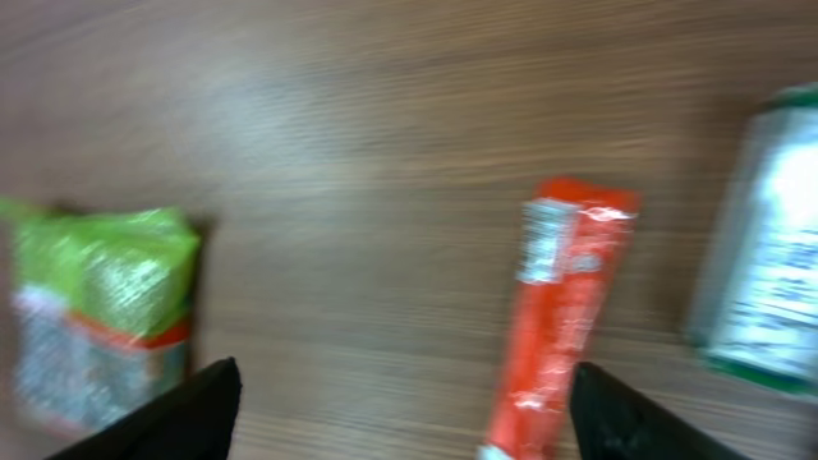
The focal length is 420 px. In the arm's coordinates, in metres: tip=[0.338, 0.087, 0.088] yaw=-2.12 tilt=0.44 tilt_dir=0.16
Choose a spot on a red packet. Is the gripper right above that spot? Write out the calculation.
Red packet: at (580, 215)
Going straight down, the gripper lands at: (470, 284)
Error right in the image ≈ 0.045 m
Error up in the image ≈ 0.033 m
Image right, in the arm's axes = (cos(yaw), sin(yaw)) = (cos(-2.12), sin(-2.12)) = (-0.522, -0.853)
Image up, in the arm's axes = (-sin(yaw), cos(yaw)) = (0.853, -0.522)
Move = error right × image right + error up × image up = 0.045 × (-0.522, -0.853) + 0.033 × (0.853, -0.522) = (0.005, -0.056) m
Target = tip + move = (0.338, 0.087) + (0.005, -0.056) = (0.343, 0.031) m
Distance to move = √(0.005² + (-0.056)²) = 0.056 m
Lined up (within 0.02 m)? 0.056 ≥ 0.02, so no
